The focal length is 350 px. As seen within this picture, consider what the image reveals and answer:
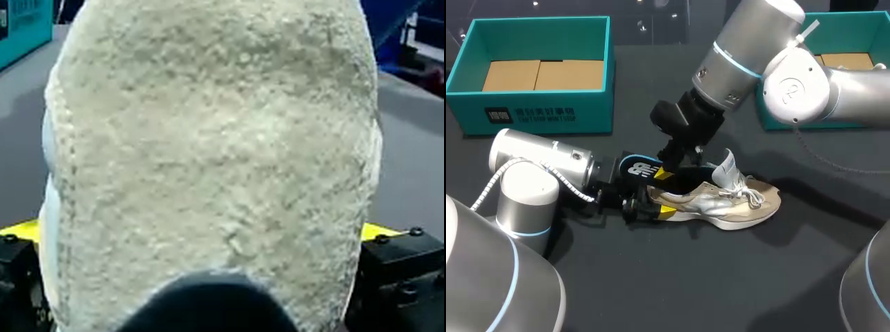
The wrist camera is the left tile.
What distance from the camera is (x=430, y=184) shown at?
0.213 metres

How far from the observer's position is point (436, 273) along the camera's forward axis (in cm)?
7.0

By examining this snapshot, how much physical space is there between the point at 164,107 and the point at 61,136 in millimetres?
18

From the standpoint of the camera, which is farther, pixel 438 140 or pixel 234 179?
pixel 438 140

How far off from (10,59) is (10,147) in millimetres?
262

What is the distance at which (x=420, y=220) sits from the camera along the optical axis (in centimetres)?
17.8

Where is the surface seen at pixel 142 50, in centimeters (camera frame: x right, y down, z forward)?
(-1.2, -1.7, 4.9)

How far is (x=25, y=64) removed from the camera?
417mm

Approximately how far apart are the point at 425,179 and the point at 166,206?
0.229 meters

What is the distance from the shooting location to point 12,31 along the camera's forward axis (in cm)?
38.5

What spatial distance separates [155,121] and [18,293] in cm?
5.2

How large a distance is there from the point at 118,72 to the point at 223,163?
0.021 metres

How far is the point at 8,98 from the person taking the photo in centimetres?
29.7

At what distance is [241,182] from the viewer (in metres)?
0.051

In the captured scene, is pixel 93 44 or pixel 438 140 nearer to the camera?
pixel 93 44

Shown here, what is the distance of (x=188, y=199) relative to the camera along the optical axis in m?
0.051

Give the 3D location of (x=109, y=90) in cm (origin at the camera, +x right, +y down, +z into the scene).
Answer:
(-1.8, -1.1, 5.1)

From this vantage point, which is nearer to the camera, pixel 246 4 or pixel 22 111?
pixel 246 4

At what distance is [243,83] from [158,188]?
2.0 centimetres

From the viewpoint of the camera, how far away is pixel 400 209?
19.0 centimetres

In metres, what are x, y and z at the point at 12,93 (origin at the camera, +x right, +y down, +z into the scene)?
(-0.220, -0.066, 0.307)
